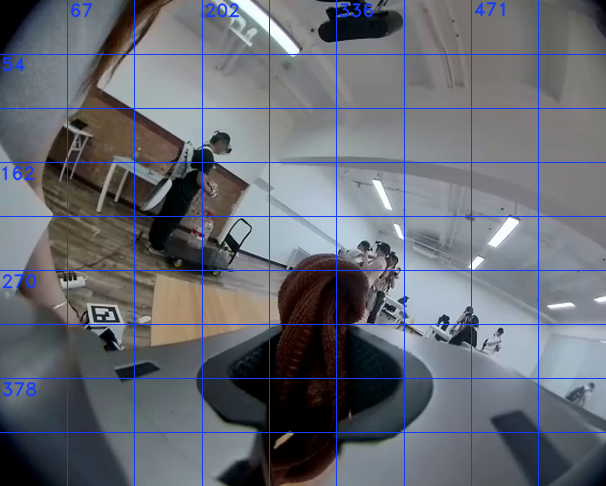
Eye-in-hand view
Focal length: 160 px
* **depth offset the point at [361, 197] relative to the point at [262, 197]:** 1.46 m
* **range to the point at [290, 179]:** 3.68 m
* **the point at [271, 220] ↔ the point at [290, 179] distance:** 1.07 m
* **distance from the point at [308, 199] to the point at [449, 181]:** 3.37 m
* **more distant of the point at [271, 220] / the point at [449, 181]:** the point at [271, 220]
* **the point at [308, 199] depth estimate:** 4.18 m
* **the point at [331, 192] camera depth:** 4.41 m
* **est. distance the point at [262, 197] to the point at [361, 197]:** 3.19 m
